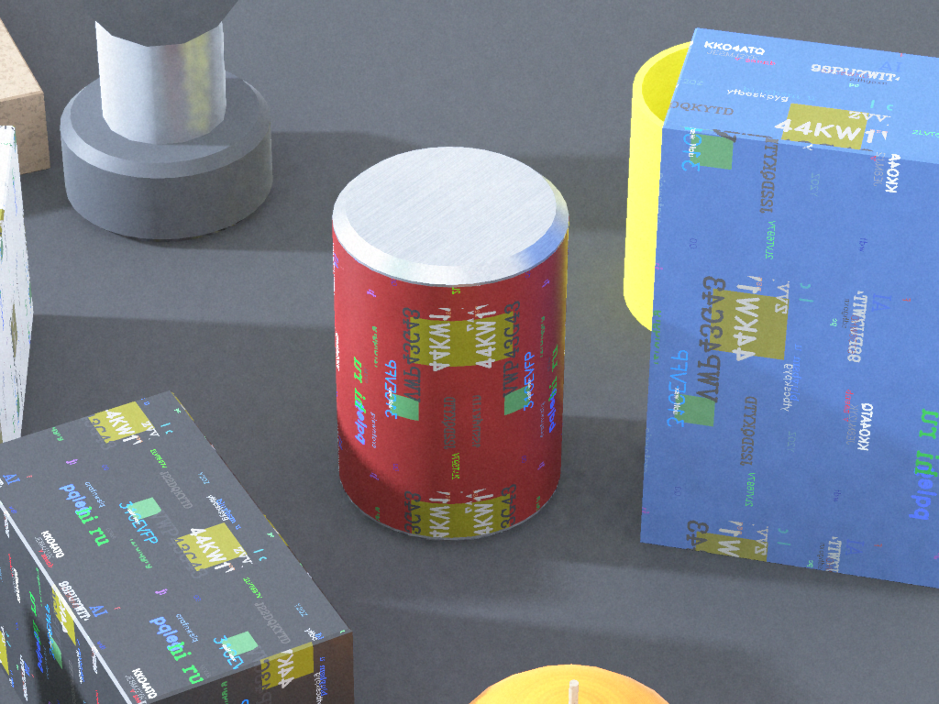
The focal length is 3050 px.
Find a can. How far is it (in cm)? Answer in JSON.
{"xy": [449, 341], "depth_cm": 93.7}
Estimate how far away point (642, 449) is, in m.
1.030
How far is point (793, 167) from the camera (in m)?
0.891
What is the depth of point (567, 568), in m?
0.981
